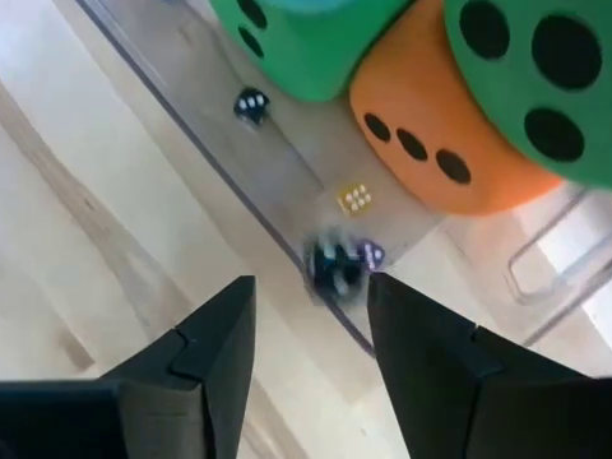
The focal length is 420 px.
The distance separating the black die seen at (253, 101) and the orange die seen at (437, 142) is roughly 92 mm.
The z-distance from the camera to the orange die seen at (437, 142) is 156 mm.
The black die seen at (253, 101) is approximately 16 mm in width.
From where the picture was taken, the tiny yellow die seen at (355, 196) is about 215 mm away.
